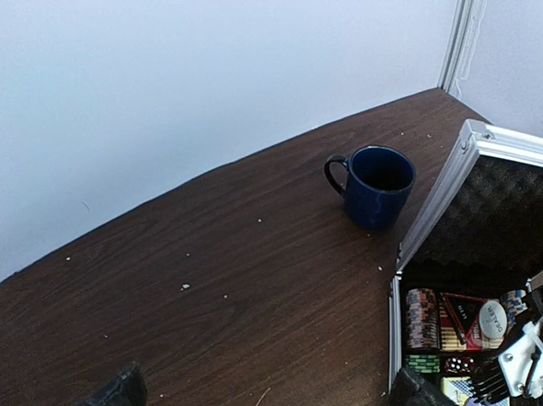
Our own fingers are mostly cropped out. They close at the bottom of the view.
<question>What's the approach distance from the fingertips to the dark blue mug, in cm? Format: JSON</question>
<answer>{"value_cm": 35.0}</answer>
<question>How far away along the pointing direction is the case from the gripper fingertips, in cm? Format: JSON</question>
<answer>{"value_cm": 17.8}</answer>
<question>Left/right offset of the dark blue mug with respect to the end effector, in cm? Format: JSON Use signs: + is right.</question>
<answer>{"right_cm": 16.1}</answer>
